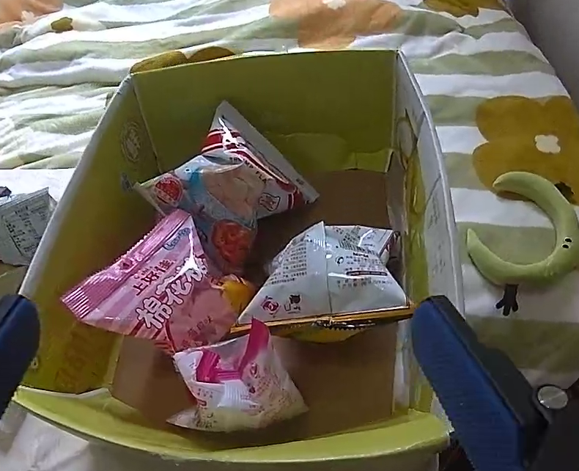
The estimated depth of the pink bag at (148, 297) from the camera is 284 millimetres.
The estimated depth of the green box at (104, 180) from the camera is 335 millimetres.
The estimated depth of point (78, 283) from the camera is 295 millimetres.
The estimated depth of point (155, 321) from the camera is 277 millimetres.
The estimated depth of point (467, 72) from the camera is 792 millimetres.
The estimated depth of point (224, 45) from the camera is 897 millimetres.
